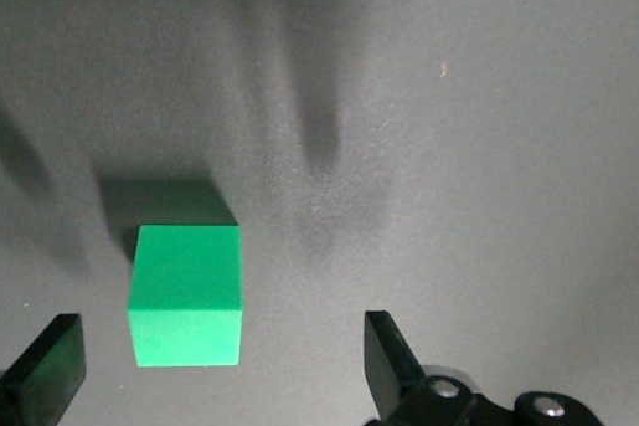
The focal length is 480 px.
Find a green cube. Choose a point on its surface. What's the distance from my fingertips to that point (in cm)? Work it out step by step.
Where the fingertips would meet: at (225, 343), depth: about 16.4 cm
Green cube: at (186, 299), depth: about 14.8 cm
Forward = object depth - fingertip depth = 14.8 - 16.4 = -1.6 cm
Right of the fingertips: about -1.1 cm
Down from the fingertips: about -2.0 cm
Straight-line distance = sqrt(forward^2 + right^2 + down^2) = sqrt((-1.6)^2 + (-1.1)^2 + (-2.0)^2) = 2.8 cm
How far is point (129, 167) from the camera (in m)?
0.15
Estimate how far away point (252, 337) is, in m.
0.22
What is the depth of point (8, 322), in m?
0.20
